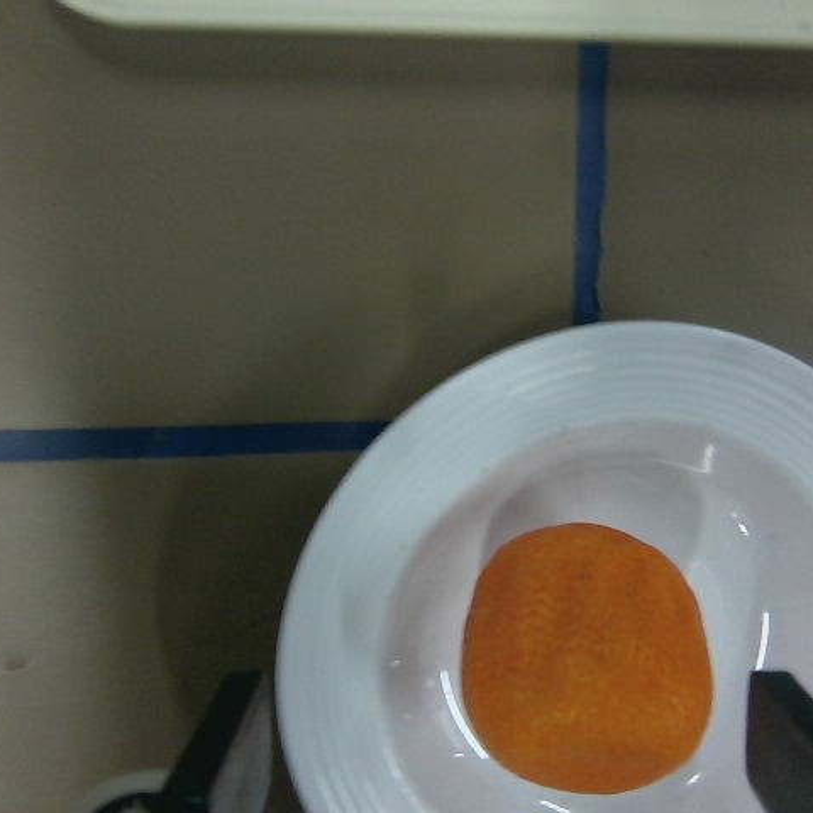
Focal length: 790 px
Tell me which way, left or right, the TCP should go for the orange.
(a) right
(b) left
a
